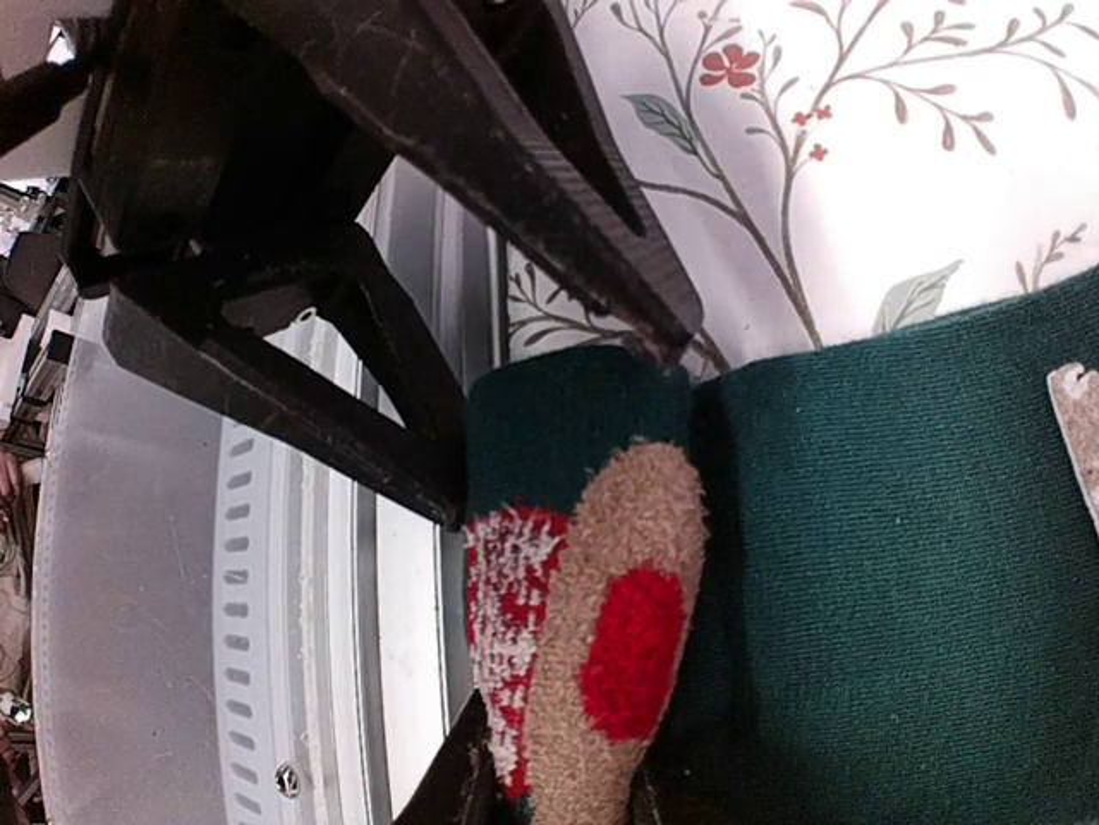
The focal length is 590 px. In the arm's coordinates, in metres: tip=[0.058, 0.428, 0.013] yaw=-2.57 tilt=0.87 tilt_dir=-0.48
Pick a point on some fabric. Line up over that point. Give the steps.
Fabric: at (890, 660)
Going straight down, the gripper lands at: (560, 707)
Error right in the picture ≈ 0.055 m
Error up in the picture ≈ 0.008 m
Picture right, in the arm's axes = (cos(yaw), sin(yaw)) = (cos(-2.57), sin(-2.57)) = (-0.841, -0.541)
Picture up, in the arm's axes = (-sin(yaw), cos(yaw)) = (0.541, -0.841)
Move = error right × picture right + error up × picture up = 0.055 × (-0.841, -0.541) + 0.008 × (0.541, -0.841) = (-0.042, -0.036) m
Target = tip + move = (0.058, 0.428) + (-0.042, -0.036) = (0.016, 0.392) m
Length of the move = √((-0.042)² + (-0.036)²) = 0.055 m
Already lined up (within 0.02 m)? 0.055 ≥ 0.02, so no
